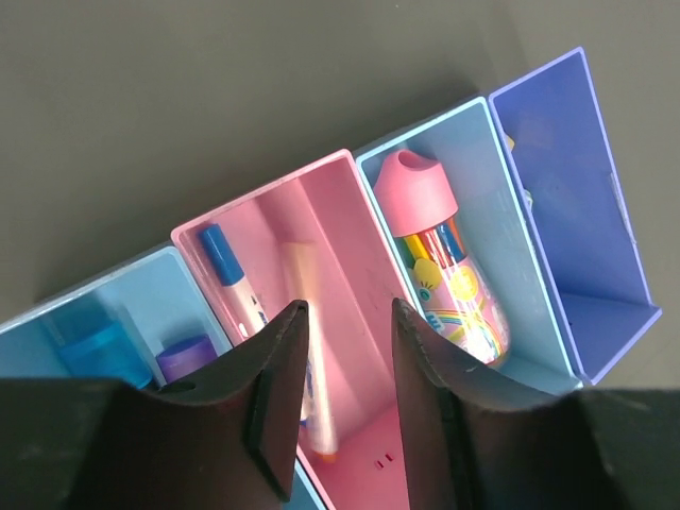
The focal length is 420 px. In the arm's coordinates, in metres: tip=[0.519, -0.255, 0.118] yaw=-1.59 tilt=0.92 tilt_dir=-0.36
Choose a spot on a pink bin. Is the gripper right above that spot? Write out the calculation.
Pink bin: at (295, 207)
Where the gripper would land: (286, 287)
Error right in the picture ≈ 0.004 m
Error up in the picture ≈ 0.044 m
Picture right, in the arm's axes = (cos(yaw), sin(yaw)) = (cos(-1.59), sin(-1.59)) = (-0.019, -1.000)
Picture up, in the arm's axes = (-sin(yaw), cos(yaw)) = (1.000, -0.019)
Move = error right * picture right + error up * picture up = 0.004 * (-0.019, -1.000) + 0.044 * (1.000, -0.019) = (0.044, -0.005) m
Target = tip + move = (0.519, -0.255) + (0.044, -0.005) = (0.563, -0.260) m
Distance to move = sqrt(0.044^2 + (-0.005)^2) = 0.044 m
Lined up (within 0.02 m)? 0.044 >= 0.02, so no
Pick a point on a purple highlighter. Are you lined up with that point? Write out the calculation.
Purple highlighter: at (189, 355)
Where the gripper would land: (286, 287)
Error right in the picture ≈ -0.052 m
Error up in the picture ≈ -0.029 m
Picture right, in the arm's axes = (cos(yaw), sin(yaw)) = (cos(-1.59), sin(-1.59)) = (-0.019, -1.000)
Picture up, in the arm's axes = (-sin(yaw), cos(yaw)) = (1.000, -0.019)
Move = error right * picture right + error up * picture up = -0.052 * (-0.019, -1.000) + (-0.029) * (1.000, -0.019) = (-0.028, 0.053) m
Target = tip + move = (0.519, -0.255) + (-0.028, 0.053) = (0.491, -0.202) m
Distance to move = sqrt((-0.028)^2 + 0.053^2) = 0.060 m
Lined up (within 0.02 m)? 0.060 >= 0.02, so no
